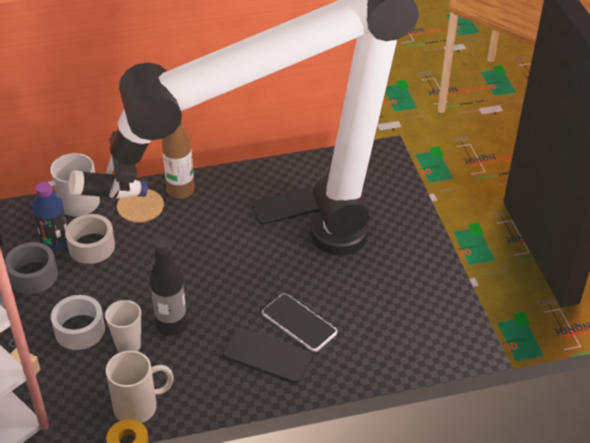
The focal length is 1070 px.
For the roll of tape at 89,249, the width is 0.3 ft.
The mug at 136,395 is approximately 0.3 ft in width.
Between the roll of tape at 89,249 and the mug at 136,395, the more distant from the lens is the roll of tape.
